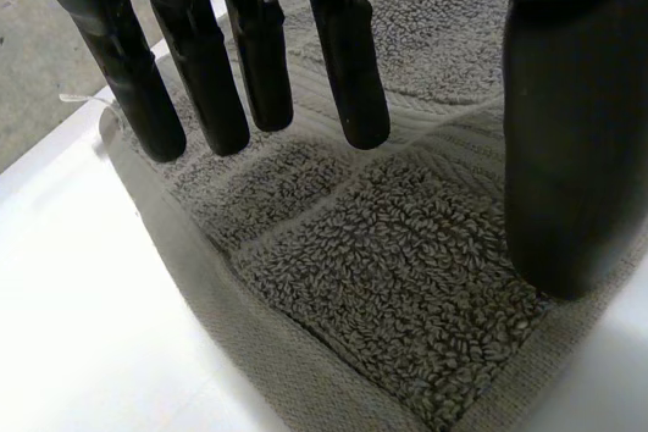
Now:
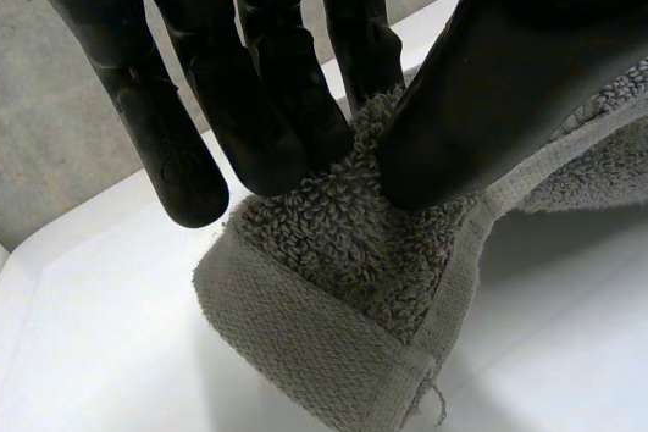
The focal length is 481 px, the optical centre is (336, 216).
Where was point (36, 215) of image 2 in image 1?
out of view
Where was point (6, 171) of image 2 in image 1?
out of view
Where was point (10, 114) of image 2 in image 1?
out of view
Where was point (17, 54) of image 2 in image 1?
out of view
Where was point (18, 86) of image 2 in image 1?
out of view
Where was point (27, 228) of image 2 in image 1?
out of view
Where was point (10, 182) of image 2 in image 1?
out of view
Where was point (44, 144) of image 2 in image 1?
out of view
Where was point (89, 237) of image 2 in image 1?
out of view
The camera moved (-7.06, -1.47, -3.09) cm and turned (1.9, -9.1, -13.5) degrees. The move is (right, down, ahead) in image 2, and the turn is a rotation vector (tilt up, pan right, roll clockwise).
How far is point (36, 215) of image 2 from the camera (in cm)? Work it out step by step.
In image 1: out of view, so can't triangulate
Depth ≈ 59.5 cm
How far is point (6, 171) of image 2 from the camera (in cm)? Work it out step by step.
In image 1: out of view, so can't triangulate
Depth ≈ 56.7 cm
